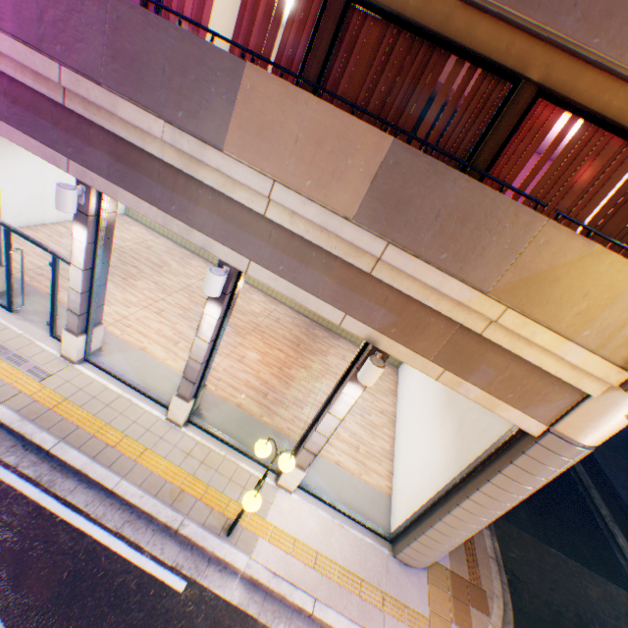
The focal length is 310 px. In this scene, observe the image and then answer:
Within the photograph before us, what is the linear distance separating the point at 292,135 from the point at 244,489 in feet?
21.8

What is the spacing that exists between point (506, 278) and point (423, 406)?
6115 millimetres

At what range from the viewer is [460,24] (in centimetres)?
417

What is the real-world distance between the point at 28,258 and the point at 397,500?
488 inches

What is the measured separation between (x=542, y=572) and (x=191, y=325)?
12.1m

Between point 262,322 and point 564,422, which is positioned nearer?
point 564,422

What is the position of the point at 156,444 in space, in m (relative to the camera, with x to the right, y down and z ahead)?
(-3.31, 2.75, 6.60)

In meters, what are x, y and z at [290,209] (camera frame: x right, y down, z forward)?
(-0.32, -1.45, 4.36)

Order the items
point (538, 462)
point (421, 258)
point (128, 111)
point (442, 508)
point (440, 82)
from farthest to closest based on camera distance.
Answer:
point (440, 82) > point (442, 508) > point (538, 462) > point (128, 111) > point (421, 258)

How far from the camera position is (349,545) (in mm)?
6629

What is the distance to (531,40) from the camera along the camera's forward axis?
405 centimetres

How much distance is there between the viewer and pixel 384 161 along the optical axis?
3.82 meters

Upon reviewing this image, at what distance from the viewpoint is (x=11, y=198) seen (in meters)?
9.66

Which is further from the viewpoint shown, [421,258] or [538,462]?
[538,462]

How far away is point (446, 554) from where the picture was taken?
7402mm

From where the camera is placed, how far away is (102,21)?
4070 millimetres

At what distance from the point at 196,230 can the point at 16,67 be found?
138 inches

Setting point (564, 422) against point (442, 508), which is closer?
point (564, 422)

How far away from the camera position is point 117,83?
171 inches

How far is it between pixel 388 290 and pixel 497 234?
1534mm

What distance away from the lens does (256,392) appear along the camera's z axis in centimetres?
898

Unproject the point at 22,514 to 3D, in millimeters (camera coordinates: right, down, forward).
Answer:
(-4685, 3220, 5039)

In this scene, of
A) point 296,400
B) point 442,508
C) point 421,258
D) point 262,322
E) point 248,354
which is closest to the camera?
point 421,258
